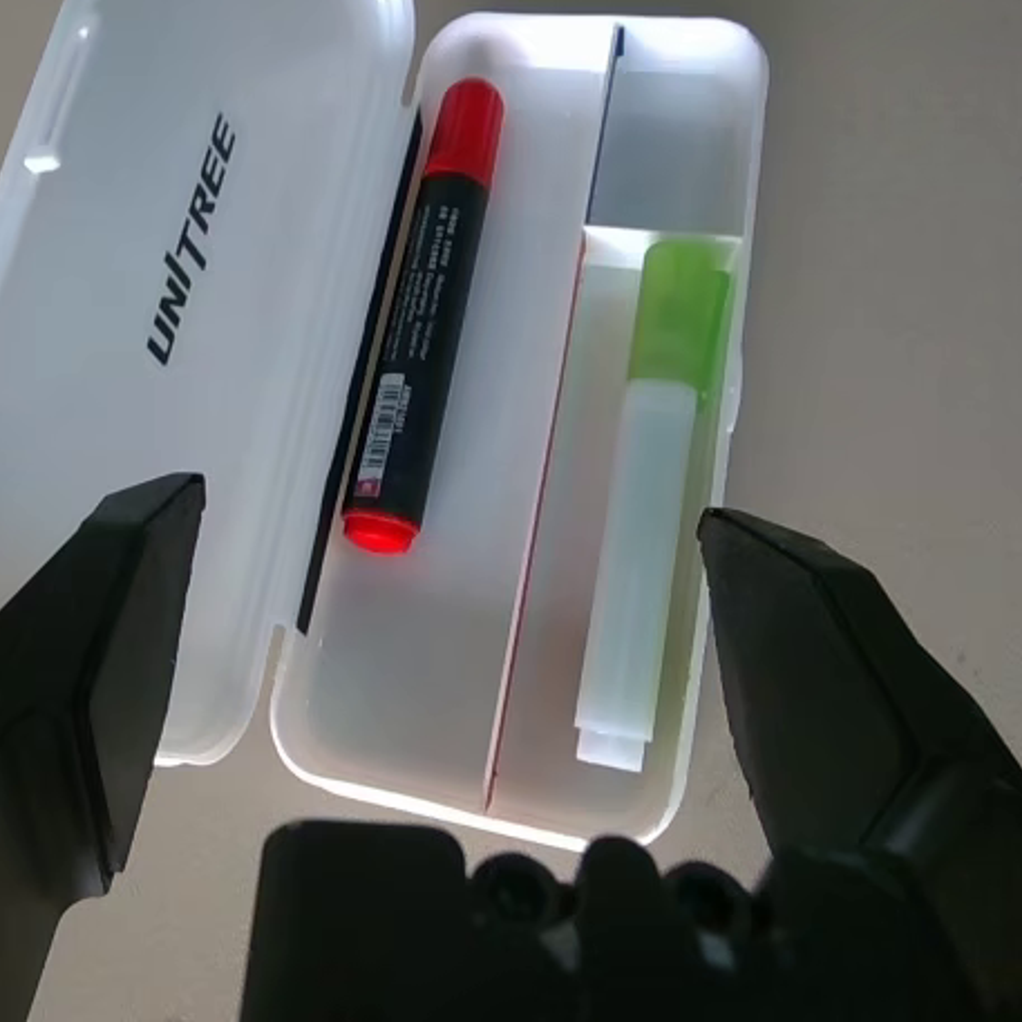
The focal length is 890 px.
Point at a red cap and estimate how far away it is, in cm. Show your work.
Pixel: (470, 115)
Edge pixels: (437, 123), (498, 137)
Size in the image = √((498 − 437)² + (137 − 123)²) = 63 px
True size ≈ 1.6 cm
Depth = focal length × true size ÷ size in the image = 890 × 1.6 ÷ 63 = 22.6 cm
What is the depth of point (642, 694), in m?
0.17
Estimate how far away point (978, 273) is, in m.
0.20
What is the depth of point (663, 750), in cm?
17.7
